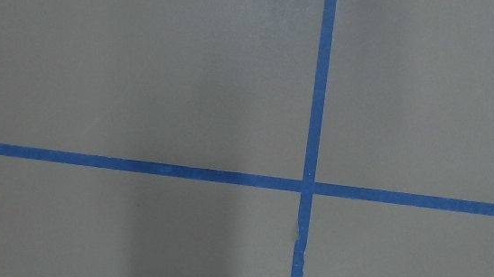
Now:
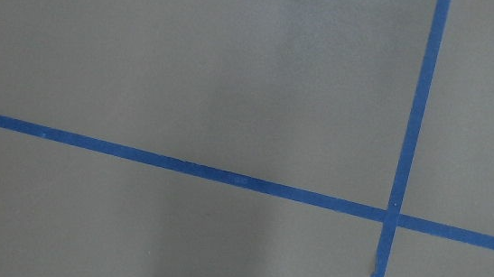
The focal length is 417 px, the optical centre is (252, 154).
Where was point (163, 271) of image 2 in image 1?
[102, 263]
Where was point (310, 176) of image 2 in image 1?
[228, 157]
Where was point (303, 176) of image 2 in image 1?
[222, 158]
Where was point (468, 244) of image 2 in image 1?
[380, 202]
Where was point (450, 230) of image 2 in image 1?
[362, 192]
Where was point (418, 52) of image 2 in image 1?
[315, 31]
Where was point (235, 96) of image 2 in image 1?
[150, 91]
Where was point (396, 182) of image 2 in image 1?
[308, 153]
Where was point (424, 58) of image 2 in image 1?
[321, 35]
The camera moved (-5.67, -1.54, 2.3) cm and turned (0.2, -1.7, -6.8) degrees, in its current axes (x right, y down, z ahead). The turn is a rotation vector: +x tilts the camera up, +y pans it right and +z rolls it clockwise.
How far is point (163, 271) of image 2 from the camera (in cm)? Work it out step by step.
In image 1: (102, 263)
Lens distortion: small
With the camera's turn undone = (102, 263) rotated by (-0.2, 1.7, 6.8) degrees = (104, 246)
Parallax in x = 104 - 163 = -59 px
Pixels from centre = 104 - 252 = -148 px
Depth = (focal length × move right - pixels from centre × move ahead) / parallax = (417 × (-5.67) - (-148) × 2.3) / (-59) = (-2364.39 - (-340.4)) / (-59) = -2023.99 / (-59) = 34.3 cm
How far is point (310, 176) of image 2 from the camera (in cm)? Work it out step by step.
In image 1: (228, 157)
Lens distortion: small
With the camera's turn undone = (228, 157) rotated by (-0.2, 1.7, 6.8) degrees = (240, 156)
Parallax in x = 240 - 310 = -70 px
Pixels from centre = 240 - 252 = -12 px
Depth = (focal length × move right - pixels from centre × move ahead) / parallax = (417 × (-5.67) - (-12) × 2.3) / (-70) = (-2364.39 - (-27.6)) / (-70) = -2336.79 / (-70) = 33.4 cm
